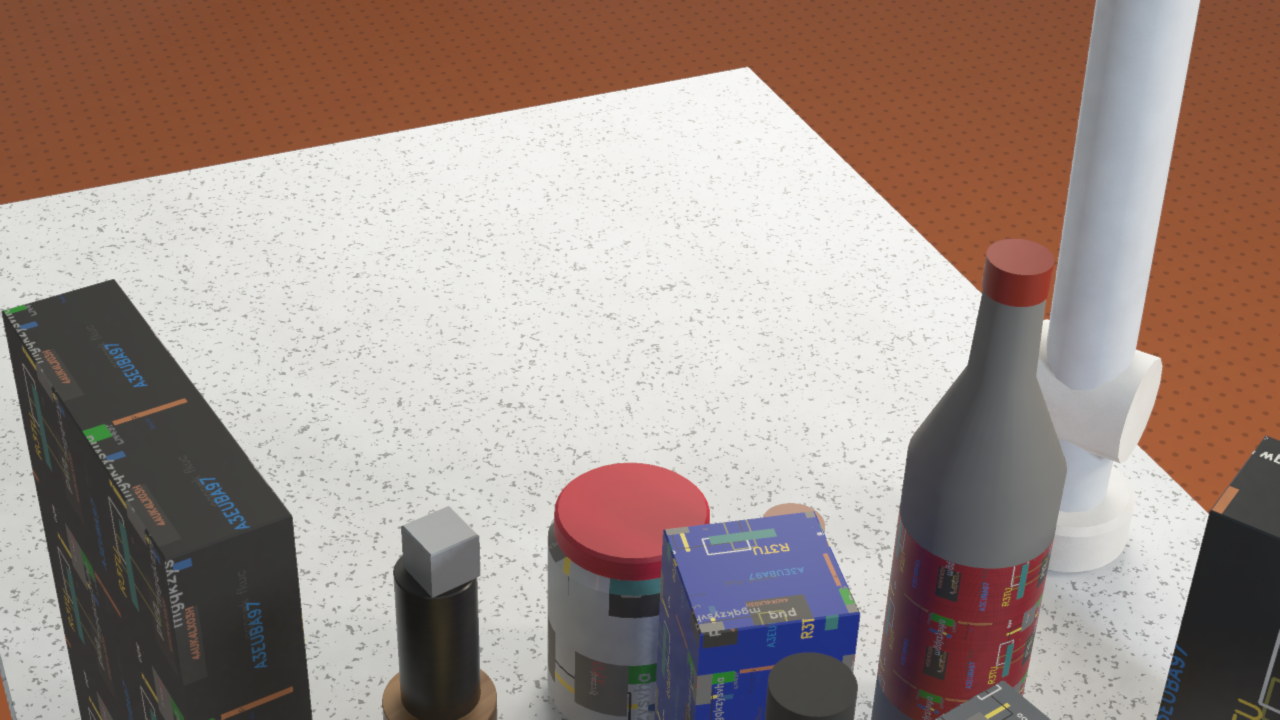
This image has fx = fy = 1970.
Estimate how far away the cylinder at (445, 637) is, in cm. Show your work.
Actual size ≈ 3.9 cm
Edges: (397, 639), (478, 636)
Size in the image = √((478 − 397)² + (639 − 636)²) = 81 px
Depth = focal length × actual size / size in the image = 1970 × 3.9 / 81 = 94.9 cm
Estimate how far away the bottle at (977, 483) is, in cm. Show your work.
Actual size ≈ 7.4 cm
Edges: (904, 473), (1061, 495)
Size in the image = √((1061 − 904)² + (495 − 473)²) = 159 px
Depth = focal length × actual size / size in the image = 1970 × 7.4 / 159 = 91.7 cm
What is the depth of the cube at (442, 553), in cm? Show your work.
Actual size ≈ 3.6 cm
Edges: (426, 515), (456, 586)
Size in the image = √((456 − 426)² + (586 − 515)²) = 77 px
Depth = focal length × actual size / size in the image = 1970 × 3.6 / 77 = 92.1 cm
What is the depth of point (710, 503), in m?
1.205
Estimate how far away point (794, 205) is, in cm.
149.4
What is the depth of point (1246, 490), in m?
0.901
